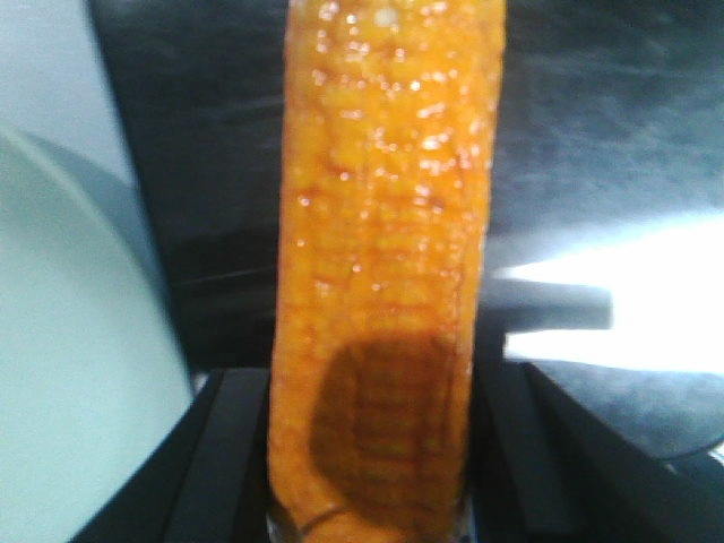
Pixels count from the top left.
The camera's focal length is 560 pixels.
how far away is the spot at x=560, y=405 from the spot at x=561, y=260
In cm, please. 4.1 centimeters
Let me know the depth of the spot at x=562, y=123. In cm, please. 11.9 centimeters
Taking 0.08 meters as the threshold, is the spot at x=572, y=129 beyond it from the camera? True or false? True
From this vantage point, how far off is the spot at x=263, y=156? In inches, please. 5.0 inches
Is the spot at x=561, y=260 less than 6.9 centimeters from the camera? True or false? False
